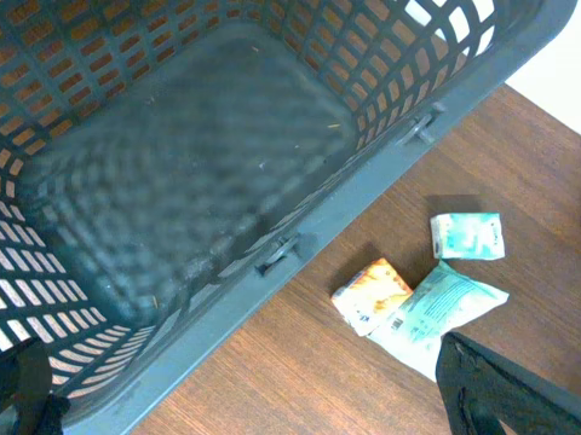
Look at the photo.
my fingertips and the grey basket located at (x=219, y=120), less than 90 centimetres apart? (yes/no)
yes

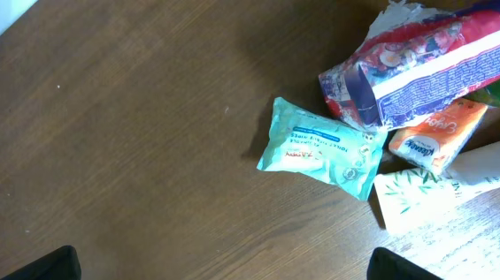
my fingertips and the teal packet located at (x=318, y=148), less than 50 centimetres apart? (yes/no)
yes

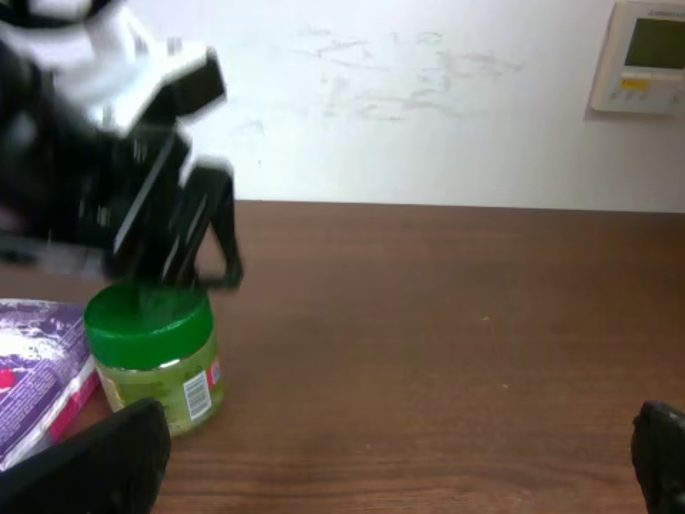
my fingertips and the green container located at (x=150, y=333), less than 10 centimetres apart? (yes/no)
no

